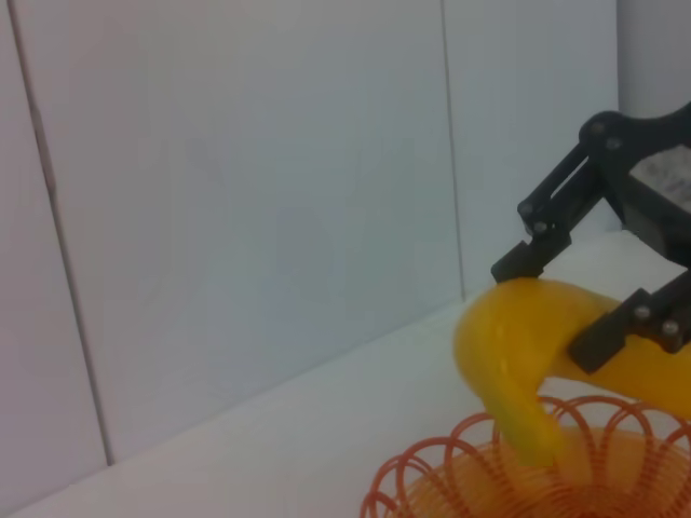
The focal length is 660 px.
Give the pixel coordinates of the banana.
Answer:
[517,357]

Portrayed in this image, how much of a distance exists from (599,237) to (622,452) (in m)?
0.60

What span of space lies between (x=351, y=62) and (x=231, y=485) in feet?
1.17

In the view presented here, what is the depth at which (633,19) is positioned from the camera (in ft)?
2.79

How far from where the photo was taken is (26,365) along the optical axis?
1.389 ft

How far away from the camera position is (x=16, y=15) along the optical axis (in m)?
0.39

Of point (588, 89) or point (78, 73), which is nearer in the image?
point (78, 73)

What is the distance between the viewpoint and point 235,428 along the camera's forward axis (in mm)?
503

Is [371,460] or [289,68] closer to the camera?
[371,460]

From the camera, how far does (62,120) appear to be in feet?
1.37

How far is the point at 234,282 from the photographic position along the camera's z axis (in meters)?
0.52

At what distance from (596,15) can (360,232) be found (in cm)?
46.4

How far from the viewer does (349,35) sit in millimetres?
563

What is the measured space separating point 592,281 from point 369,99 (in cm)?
32.6

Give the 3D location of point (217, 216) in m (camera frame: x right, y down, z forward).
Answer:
(-0.091, -0.035, 0.500)

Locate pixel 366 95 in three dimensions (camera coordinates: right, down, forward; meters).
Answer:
(0.025, -0.148, 0.585)

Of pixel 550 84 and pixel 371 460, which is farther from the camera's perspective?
pixel 550 84

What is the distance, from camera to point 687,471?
31.7 cm
